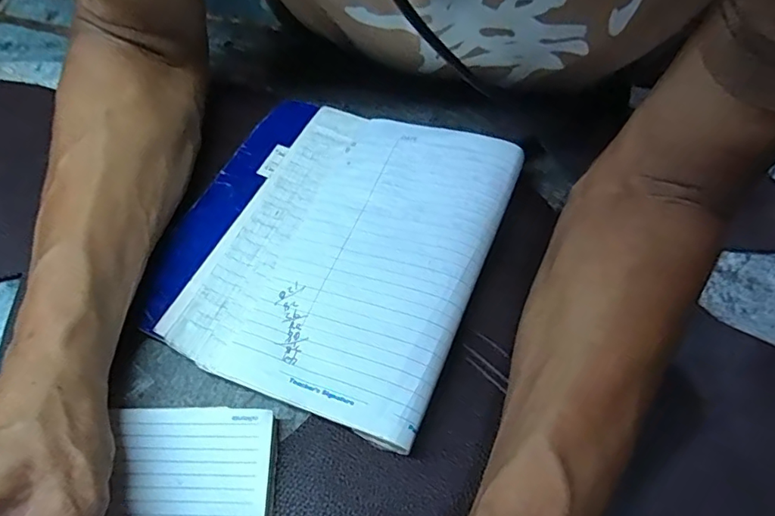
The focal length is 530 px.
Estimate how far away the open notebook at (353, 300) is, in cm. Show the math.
Opposite edges: (390, 120), (279, 401)
True size ≈ 18.5 cm
Size in the image = √((390 − 279)² + (401 − 120)²) = 302 px
Depth = focal length × true size ÷ size in the image = 530 × 18.5 ÷ 302 = 32.5 cm
